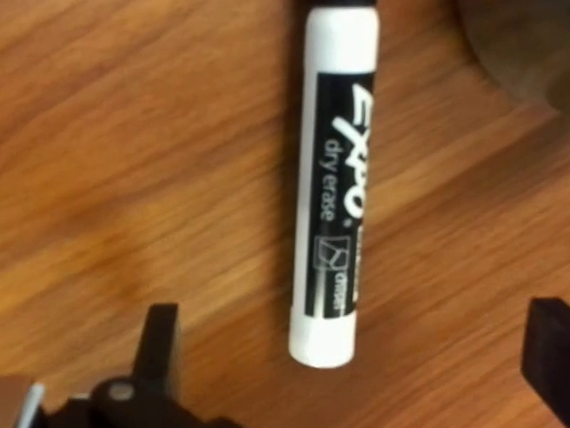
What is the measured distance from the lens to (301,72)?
0.162 m

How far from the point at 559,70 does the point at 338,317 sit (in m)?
0.079

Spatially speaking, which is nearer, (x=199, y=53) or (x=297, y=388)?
(x=199, y=53)

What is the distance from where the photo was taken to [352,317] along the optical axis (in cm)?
17.5

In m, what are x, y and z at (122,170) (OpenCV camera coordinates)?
(-0.039, -0.011, 0.152)

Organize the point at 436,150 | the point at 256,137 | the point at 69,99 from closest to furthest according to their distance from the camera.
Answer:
the point at 69,99, the point at 256,137, the point at 436,150

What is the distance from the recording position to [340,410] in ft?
0.671

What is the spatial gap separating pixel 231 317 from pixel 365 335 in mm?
46

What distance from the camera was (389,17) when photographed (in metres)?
0.166

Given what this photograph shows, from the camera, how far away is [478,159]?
19.2cm

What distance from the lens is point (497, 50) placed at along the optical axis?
16.6 cm

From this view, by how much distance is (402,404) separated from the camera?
0.703 ft

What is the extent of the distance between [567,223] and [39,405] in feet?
0.576

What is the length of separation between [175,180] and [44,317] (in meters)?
0.048

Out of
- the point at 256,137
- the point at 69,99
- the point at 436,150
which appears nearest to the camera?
the point at 69,99

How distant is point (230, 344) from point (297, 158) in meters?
0.056

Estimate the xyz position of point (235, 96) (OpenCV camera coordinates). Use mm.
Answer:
(-12, -28, 157)

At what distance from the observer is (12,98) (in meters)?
0.138

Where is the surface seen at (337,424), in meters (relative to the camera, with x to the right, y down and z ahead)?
(0.017, 0.069, 0.206)

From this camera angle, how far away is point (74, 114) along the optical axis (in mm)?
144

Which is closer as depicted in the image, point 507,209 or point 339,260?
point 339,260

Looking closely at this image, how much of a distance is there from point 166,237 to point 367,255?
0.199 ft

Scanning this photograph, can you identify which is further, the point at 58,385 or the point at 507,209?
the point at 507,209
